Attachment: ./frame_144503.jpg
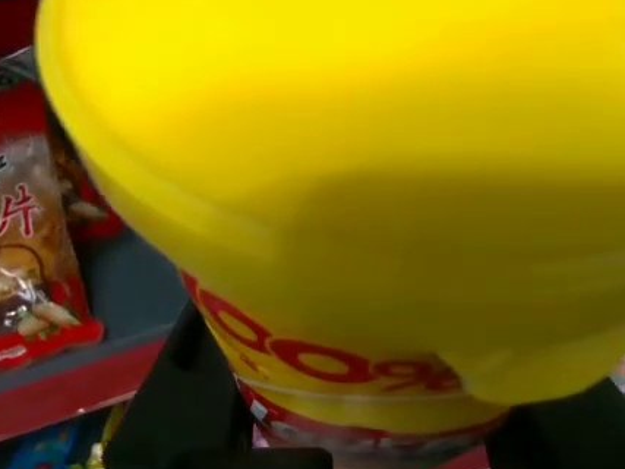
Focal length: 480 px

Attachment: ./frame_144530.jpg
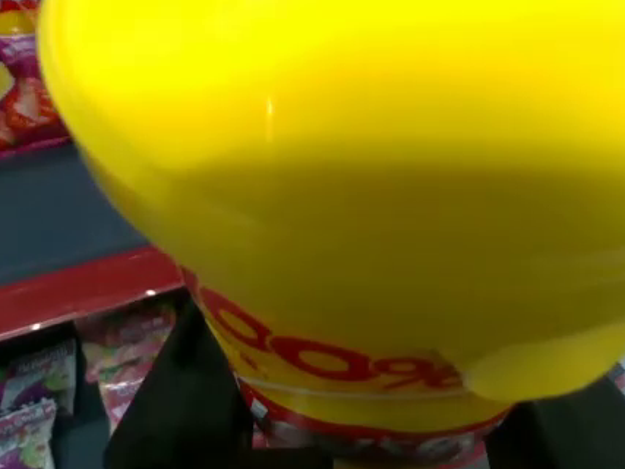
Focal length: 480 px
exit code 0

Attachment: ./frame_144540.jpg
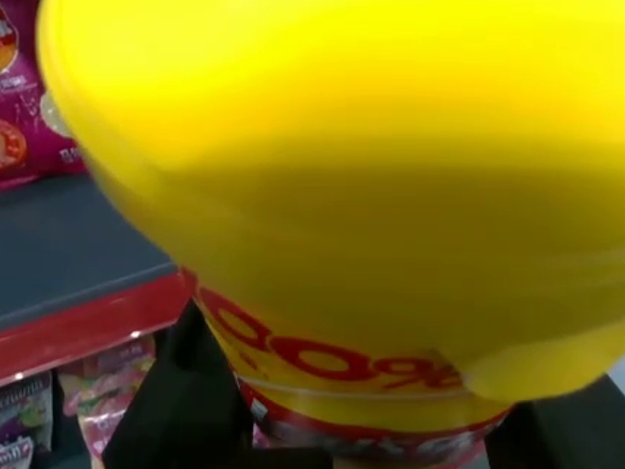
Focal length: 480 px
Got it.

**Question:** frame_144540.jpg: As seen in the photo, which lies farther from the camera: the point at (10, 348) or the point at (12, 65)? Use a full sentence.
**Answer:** In terms of distance to the camera, between the point at (10, 348) and the point at (12, 65) the larger belongs to the point at (12, 65).

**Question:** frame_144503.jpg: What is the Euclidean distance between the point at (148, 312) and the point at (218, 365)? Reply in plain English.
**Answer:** Straight-line distance, the point at (148, 312) to the point at (218, 365): 12.9 in.

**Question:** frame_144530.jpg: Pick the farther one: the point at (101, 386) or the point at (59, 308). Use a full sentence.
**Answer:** From the camera's viewpoint, the farther of the point at (101, 386) and the point at (59, 308) is the point at (101, 386).

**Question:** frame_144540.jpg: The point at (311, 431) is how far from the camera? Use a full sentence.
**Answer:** The camera sees the point at (311, 431) at a depth of 2.7 in.

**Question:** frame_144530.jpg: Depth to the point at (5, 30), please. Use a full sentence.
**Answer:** The camera is separated from the point at (5, 30) by 15.7 in.

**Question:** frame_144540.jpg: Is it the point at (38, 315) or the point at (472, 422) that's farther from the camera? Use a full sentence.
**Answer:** Measured from the camera, the farther of the point at (38, 315) and the point at (472, 422) is the point at (38, 315).

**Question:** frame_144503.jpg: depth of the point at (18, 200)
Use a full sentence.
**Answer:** The camera depth at the point at (18, 200) is 16.2 in.

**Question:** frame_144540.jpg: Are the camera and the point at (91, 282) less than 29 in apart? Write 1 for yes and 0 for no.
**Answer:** 1

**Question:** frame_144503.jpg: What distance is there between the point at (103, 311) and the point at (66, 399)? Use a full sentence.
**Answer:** The 3D distance between the point at (103, 311) and the point at (66, 399) comes to 2.9 in.

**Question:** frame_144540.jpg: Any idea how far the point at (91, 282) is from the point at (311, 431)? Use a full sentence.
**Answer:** The actual distance between the point at (91, 282) and the point at (311, 431) is close to 12.7 in.

